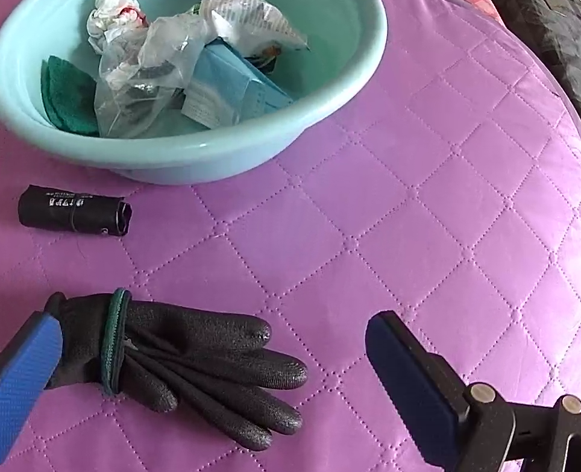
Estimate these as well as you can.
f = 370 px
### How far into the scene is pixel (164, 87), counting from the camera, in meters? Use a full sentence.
In this image, the depth of pixel (164, 87) is roughly 0.205 meters.

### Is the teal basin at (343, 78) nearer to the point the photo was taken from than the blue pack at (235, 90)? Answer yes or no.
yes

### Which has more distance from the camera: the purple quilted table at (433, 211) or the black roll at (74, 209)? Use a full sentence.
Of the black roll at (74, 209) and the purple quilted table at (433, 211), the one sitting further away is the purple quilted table.

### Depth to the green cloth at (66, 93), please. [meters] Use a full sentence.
The estimated depth of the green cloth at (66, 93) from the camera is 0.215 meters.

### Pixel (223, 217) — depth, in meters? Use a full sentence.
Looking through the camera, pixel (223, 217) is about 0.239 meters away.

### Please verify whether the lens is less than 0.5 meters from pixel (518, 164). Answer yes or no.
yes

